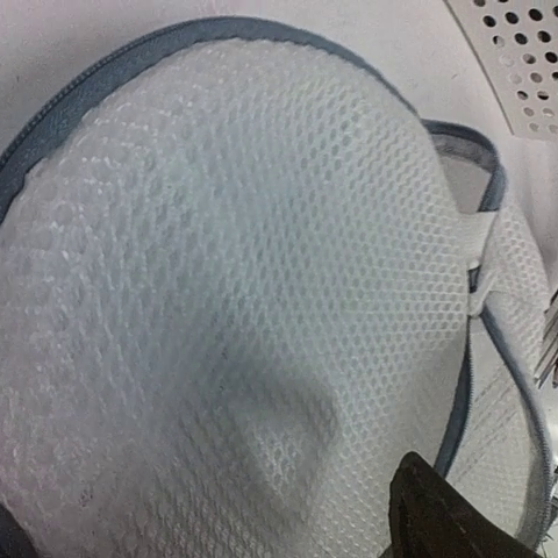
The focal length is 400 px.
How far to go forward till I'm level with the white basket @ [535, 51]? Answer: 6.0 in
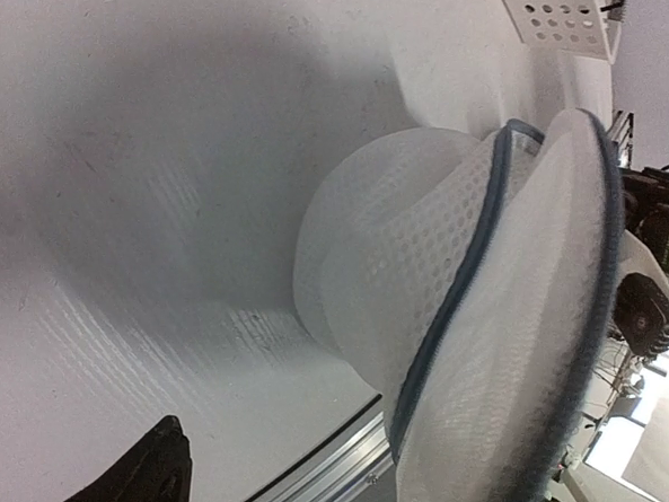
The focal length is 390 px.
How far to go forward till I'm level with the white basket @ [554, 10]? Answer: 8.2 in
